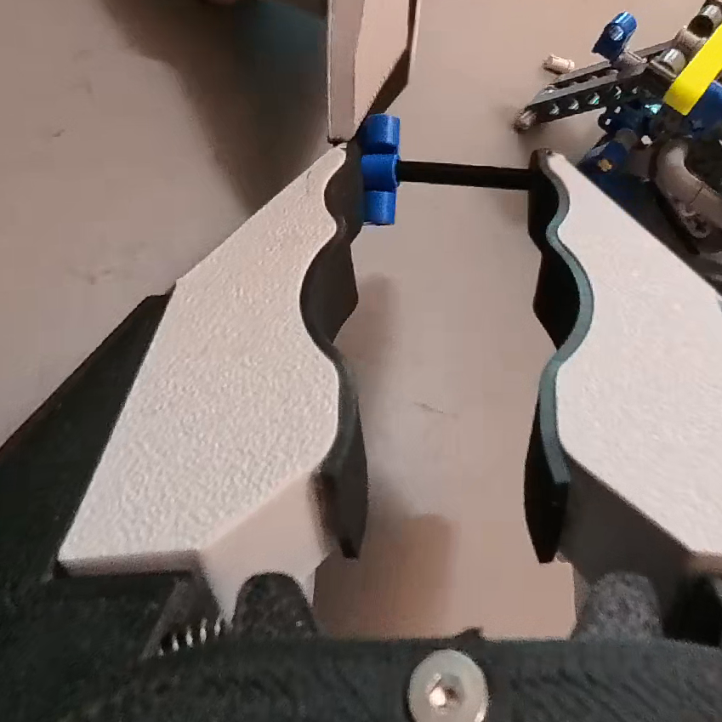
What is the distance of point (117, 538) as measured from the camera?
7.2 cm

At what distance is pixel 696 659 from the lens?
0.180ft

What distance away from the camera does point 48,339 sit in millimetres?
143

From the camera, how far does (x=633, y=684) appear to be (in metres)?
0.05

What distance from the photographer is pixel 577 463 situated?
7.2 centimetres
